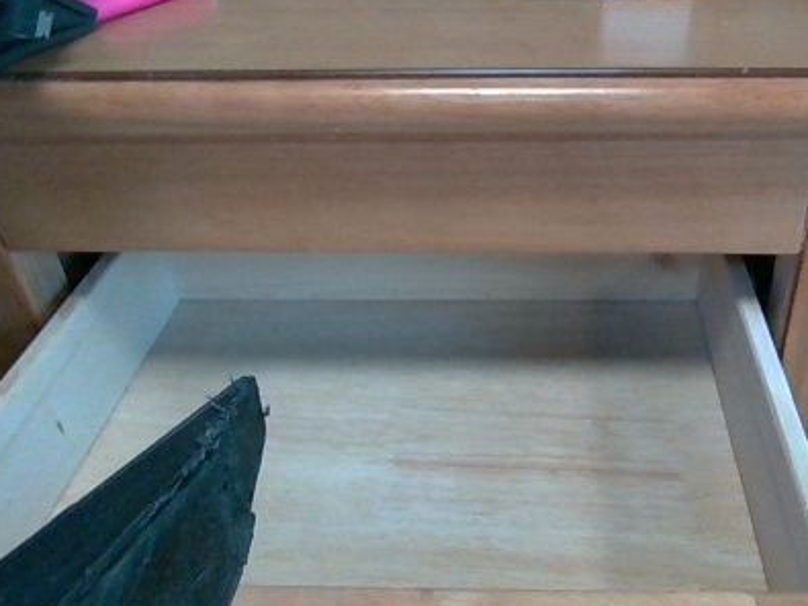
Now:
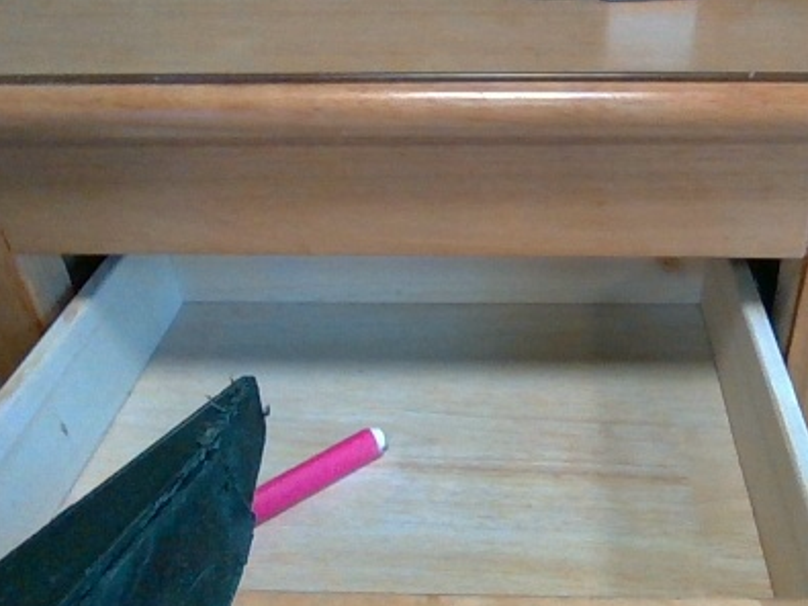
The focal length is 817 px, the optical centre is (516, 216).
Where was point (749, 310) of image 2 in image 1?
[745, 306]
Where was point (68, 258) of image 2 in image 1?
[64, 256]
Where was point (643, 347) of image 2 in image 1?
[639, 343]
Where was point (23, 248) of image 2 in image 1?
[18, 246]
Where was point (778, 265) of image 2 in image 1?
[773, 261]
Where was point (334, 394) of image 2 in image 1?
[330, 391]
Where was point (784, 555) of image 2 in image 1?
[778, 550]
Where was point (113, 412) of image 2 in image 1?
[109, 410]
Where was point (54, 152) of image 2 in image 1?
[49, 149]
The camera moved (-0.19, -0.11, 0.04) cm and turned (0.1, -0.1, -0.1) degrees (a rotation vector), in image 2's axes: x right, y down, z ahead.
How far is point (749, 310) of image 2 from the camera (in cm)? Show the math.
In image 1: (745, 306)
Lens distortion: small
Without the rotation = (745, 306) rotated by (-0.1, 0.1, 0.1) degrees = (746, 308)
Parallax in x = 746 - 749 = -3 px, too small to triangulate
Estimated depth ≈ 39.8 cm
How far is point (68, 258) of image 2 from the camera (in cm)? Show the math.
In image 1: (64, 256)
Lens distortion: small
Without the rotation = (64, 256) rotated by (-0.1, 0.1, 0.1) degrees = (66, 257)
Parallax in x = 66 - 68 = -2 px, too small to triangulate
Estimated depth ≈ 41.9 cm
